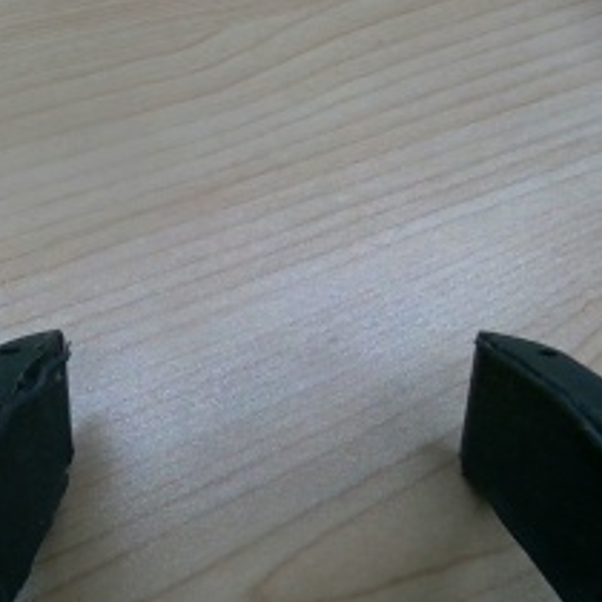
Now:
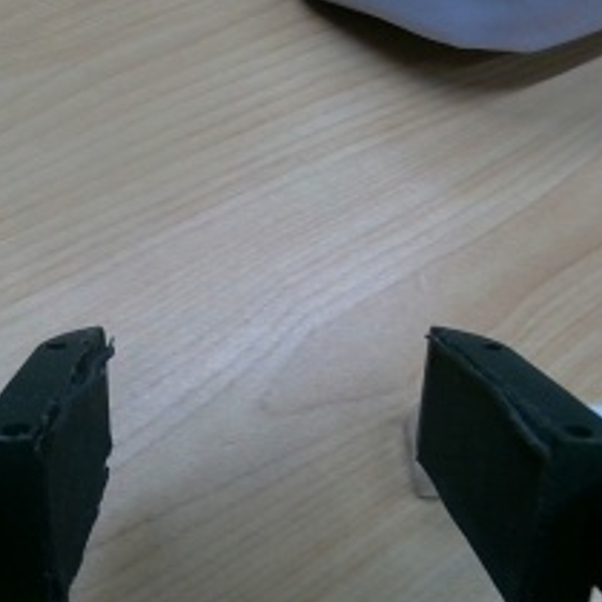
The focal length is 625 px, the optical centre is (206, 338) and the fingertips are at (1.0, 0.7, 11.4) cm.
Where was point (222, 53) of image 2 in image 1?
[501, 7]
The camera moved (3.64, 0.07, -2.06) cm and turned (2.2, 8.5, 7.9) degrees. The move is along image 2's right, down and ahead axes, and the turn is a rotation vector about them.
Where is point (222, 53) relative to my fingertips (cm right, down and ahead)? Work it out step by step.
In image 1: (501, 7)
Lens distortion: small
With the camera's turn undone = (501, 7) rotated by (-2.2, -8.5, -7.9) degrees = (348, 24)
Shift in x = 348 - 222 = 126 px
Pixels from centre = 348 - 206 = 142 px
Depth = (focal length * move right - pixels from centre * move ahead) / shift = (625 * 3.64 - 142 * (-2.06)) / 126 = (2275 - (-292.52)) / 126 = 2567.52 / 126 = 20.4 cm
Right of the camera = (x - centre x) * depth / focal length = (222 - 206) * 20.4 / 625 = 0.5 cm
Down from the camera = (y - centre y) * depth / focal length = (53 - 338) * 20.4 / 625 = -9.3 cm
Offset = (right, down, depth) - fingertips = (0.5, -9.3, 20.4) - (1.0, 0.7, 11.4) = (-0.5, -10.0, 9.0) cm
Between the fingers? no
